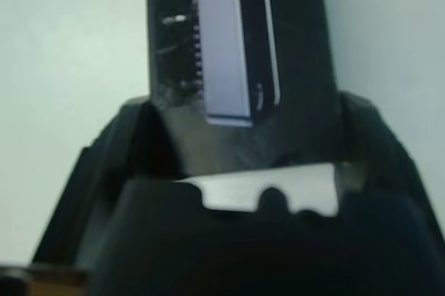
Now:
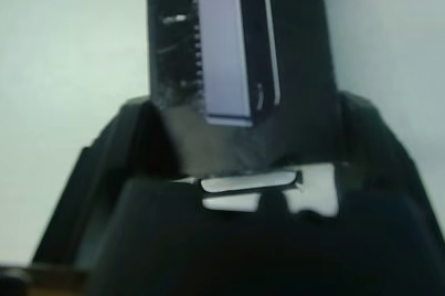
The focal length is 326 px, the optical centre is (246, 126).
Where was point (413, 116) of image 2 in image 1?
[421, 73]
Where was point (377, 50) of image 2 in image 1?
[390, 8]
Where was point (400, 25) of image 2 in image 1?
out of view
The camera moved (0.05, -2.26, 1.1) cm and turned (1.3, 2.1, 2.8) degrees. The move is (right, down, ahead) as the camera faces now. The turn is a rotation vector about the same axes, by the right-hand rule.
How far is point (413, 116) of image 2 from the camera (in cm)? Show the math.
In image 1: (421, 73)
Lens distortion: small
Without the rotation = (421, 73) rotated by (-1.3, -2.1, -2.8) degrees = (403, 73)
Disparity in y = 73 - 116 = -43 px
Pixels from centre = 73 - 126 = -53 px
Depth = (focal length * move down - pixels from centre * move ahead) / disparity = (326 * (-2.26) - (-53) * 1.1) / (-43) = (-736.76 - (-58.3)) / (-43) = -678.46 / (-43) = 15.8 cm
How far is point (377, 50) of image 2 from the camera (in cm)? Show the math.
In image 1: (390, 8)
Lens distortion: small
Without the rotation = (390, 8) rotated by (-1.3, -2.1, -2.8) degrees = (369, 12)
Disparity in y = 12 - 50 = -38 px
Pixels from centre = 12 - 126 = -114 px
Depth = (focal length * move down - pixels from centre * move ahead) / disparity = (326 * (-2.26) - (-114) * 1.1) / (-38) = (-736.76 - (-125.4)) / (-38) = -611.36 / (-38) = 16.1 cm
